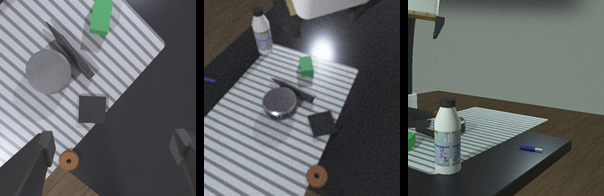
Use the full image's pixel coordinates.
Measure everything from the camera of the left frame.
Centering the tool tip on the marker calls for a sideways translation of 58 millimetres left.
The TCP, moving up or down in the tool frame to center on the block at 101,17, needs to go 46 millimetres up.
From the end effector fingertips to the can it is 239 millimetres.
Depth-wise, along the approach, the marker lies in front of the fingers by 249 millimetres.
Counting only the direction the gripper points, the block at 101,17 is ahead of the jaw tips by 276 millimetres.
